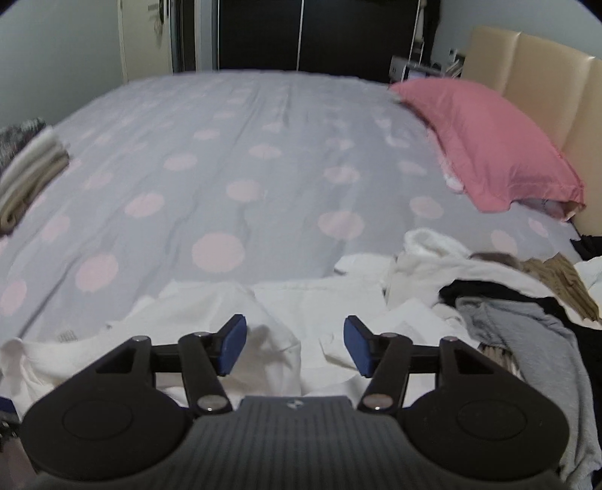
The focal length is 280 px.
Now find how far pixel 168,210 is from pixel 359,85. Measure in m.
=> 1.028 m
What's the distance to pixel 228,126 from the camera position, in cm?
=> 60.5 cm
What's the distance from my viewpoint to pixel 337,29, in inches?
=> 53.3 in
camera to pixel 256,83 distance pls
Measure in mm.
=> 915 mm
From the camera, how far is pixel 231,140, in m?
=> 0.556 m
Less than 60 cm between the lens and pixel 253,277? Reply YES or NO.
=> YES
